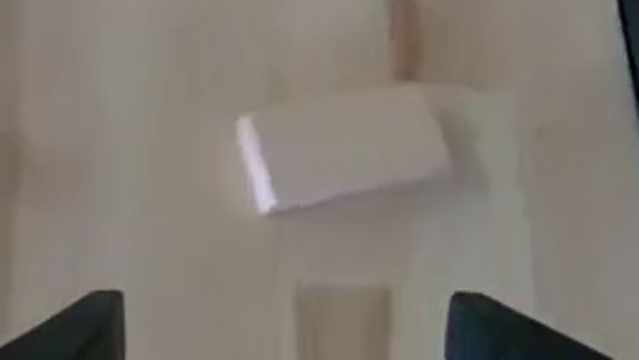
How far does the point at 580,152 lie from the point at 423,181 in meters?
0.06

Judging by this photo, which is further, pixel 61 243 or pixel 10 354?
pixel 61 243

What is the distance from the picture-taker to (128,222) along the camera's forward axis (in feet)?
0.74

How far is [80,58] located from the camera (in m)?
0.24

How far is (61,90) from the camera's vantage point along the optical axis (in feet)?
0.76

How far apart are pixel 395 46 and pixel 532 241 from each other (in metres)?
0.08

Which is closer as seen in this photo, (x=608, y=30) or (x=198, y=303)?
(x=198, y=303)

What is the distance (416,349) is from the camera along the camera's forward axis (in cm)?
24.3

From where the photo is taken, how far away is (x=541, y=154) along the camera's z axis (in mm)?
279

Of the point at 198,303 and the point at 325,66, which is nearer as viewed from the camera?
the point at 198,303

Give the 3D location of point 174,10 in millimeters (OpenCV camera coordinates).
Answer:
(-48, -55, 251)

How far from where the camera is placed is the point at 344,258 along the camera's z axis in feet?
0.80

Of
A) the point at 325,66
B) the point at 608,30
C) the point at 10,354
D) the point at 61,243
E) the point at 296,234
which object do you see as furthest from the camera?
the point at 608,30

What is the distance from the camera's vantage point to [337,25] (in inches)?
10.55

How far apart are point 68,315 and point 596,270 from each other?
0.22 meters

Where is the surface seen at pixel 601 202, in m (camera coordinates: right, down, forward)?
(0.096, 0.008, 0.281)

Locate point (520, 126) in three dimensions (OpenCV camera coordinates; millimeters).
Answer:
(68, -18, 279)

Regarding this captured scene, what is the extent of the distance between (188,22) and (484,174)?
0.362 ft

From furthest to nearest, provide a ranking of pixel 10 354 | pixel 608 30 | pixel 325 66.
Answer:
1. pixel 608 30
2. pixel 325 66
3. pixel 10 354

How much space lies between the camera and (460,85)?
0.28 meters

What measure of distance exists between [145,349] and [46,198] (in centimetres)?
5.3

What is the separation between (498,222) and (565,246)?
0.083 ft

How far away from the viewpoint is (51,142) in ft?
0.74
